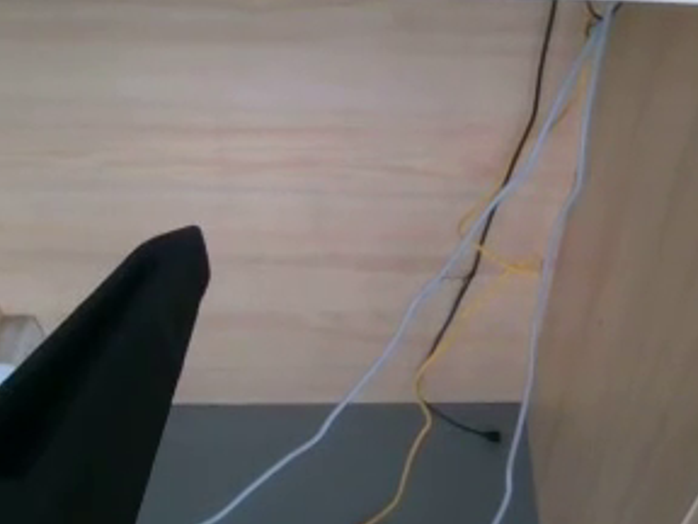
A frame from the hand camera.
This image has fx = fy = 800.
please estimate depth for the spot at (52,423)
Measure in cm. 9.1 cm
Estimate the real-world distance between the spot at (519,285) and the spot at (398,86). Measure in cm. 32.7 cm
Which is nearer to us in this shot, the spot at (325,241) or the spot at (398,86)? the spot at (398,86)
